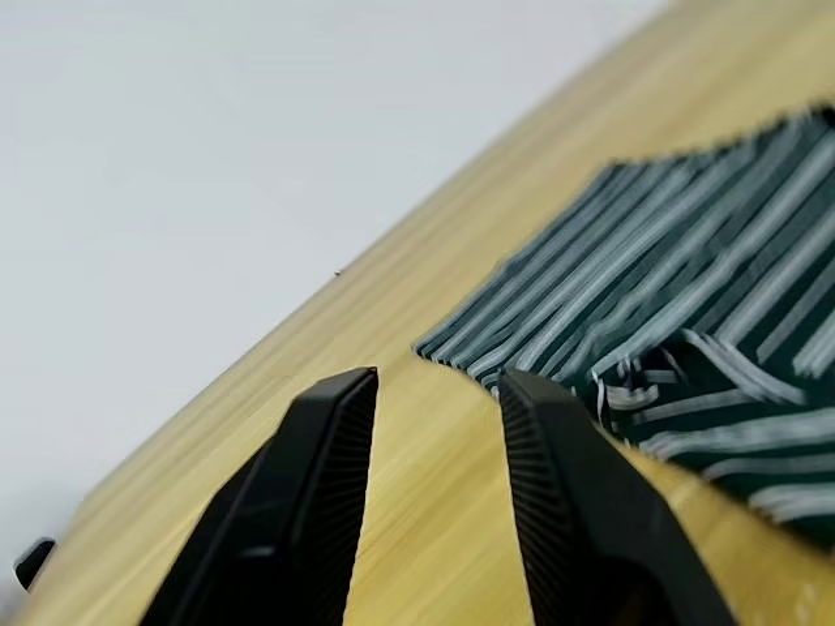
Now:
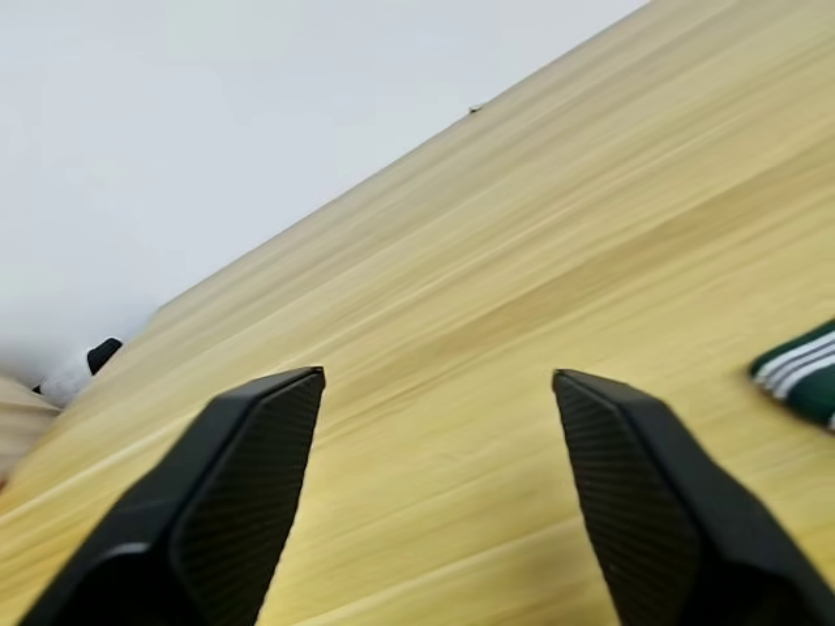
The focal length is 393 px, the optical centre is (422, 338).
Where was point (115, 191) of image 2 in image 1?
[38, 375]
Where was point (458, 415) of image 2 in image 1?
hidden
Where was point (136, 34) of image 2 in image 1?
[56, 255]
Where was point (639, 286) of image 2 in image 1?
[406, 351]
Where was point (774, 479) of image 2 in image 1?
[435, 410]
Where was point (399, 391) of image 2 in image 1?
hidden
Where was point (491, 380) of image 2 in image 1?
hidden
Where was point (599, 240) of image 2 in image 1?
[393, 332]
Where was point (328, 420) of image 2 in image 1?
hidden
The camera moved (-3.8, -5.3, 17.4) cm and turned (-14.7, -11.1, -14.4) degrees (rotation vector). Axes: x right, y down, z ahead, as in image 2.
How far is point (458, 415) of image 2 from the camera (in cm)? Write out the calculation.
In image 1: hidden, so can't triangulate
Depth by eye ~ 18.2 cm
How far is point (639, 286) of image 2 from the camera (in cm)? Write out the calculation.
In image 1: (406, 351)
Lens distortion: small
Without the rotation = (406, 351) rotated by (14.7, 11.1, 14.4) degrees = (493, 254)
Disparity in x = 493 - 639 = -146 px
Pixels from centre = 493 - 422 = 71 px
Depth = (focal length * move right - pixels from centre * move ahead) / disparity = (393 * (-3.8) - 71 * 17.4) / (-146) = (-1493.4 - 1235.4) / (-146) = -2728.8 / (-146) = 18.7 cm
